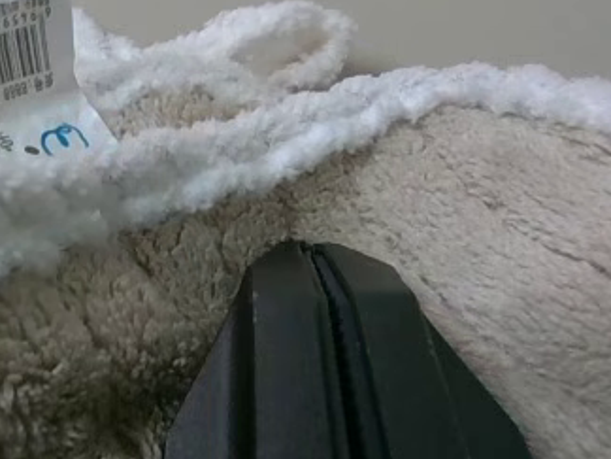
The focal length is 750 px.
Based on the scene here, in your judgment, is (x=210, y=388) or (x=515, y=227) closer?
(x=210, y=388)

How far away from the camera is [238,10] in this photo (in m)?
0.124

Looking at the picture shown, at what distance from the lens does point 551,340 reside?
8.7 cm

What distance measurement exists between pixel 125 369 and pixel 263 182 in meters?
0.030

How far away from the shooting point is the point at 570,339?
0.086 metres

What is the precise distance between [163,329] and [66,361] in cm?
1.2

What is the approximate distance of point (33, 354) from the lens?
73 millimetres

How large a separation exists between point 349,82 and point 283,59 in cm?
1.1

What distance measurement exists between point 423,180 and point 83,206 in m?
0.045

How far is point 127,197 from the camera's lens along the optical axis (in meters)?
0.084

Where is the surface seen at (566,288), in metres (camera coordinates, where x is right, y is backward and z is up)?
(0.030, -0.089, -0.007)

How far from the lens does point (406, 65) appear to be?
125mm

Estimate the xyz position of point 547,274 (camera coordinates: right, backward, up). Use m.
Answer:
(0.028, -0.091, -0.005)

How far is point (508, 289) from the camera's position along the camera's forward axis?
0.299ft

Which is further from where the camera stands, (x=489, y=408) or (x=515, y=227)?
(x=515, y=227)

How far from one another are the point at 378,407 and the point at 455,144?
48mm

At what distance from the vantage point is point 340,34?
0.119 meters

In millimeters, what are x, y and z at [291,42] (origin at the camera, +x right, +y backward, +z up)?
(-2, -112, 28)

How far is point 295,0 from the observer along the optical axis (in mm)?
134

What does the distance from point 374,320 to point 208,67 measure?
0.049 metres
